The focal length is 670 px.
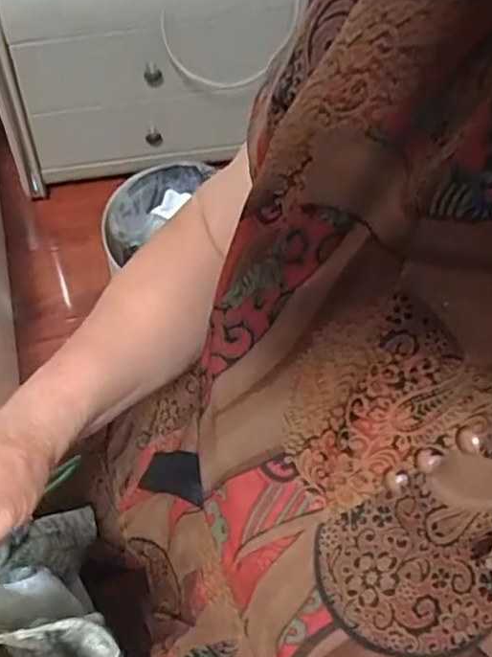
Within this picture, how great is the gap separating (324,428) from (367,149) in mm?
114

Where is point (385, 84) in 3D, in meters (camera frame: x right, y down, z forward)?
(0.048, -0.084, 0.277)

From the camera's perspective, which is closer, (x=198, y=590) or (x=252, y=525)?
(x=252, y=525)

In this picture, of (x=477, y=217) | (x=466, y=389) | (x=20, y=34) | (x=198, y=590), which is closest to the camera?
(x=477, y=217)

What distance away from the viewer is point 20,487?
0.977ft

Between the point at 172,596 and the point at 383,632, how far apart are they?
22.3 centimetres

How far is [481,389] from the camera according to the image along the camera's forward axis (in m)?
0.26

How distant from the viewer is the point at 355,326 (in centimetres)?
29.2

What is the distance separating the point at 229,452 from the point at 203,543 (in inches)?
3.98

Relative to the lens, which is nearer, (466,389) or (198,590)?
(466,389)

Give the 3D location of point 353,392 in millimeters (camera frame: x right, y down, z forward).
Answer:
(44, 30, 288)

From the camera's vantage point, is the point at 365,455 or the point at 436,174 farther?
the point at 365,455

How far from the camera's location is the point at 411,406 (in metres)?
0.28

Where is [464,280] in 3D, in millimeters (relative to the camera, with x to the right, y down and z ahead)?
(72, -12, 247)

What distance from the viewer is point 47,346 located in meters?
1.20

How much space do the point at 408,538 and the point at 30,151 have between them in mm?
1094

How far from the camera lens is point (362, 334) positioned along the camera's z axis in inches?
11.40

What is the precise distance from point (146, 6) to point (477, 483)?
96.4 cm

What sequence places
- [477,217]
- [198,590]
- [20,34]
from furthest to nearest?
[20,34] → [198,590] → [477,217]

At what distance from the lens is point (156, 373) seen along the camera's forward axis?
416mm

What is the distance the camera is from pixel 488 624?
23.6 cm

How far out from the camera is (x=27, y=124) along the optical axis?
1.15 meters
